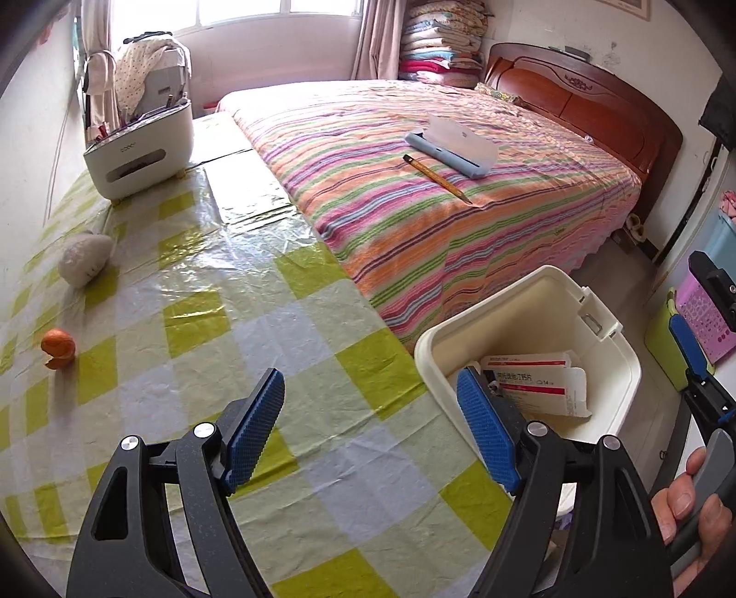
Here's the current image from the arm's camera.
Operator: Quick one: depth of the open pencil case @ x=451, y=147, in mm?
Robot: It's about 412 mm away.
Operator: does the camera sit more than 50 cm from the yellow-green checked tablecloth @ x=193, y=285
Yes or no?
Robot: no
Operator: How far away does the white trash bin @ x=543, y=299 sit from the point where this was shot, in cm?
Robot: The depth is 27.8 cm.
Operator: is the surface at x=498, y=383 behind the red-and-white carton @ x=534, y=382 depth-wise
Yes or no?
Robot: yes
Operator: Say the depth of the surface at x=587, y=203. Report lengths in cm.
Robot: The camera is 54.8 cm from the surface at x=587, y=203.
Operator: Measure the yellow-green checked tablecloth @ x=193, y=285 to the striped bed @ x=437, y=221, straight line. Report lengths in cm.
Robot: About 26.3 cm.
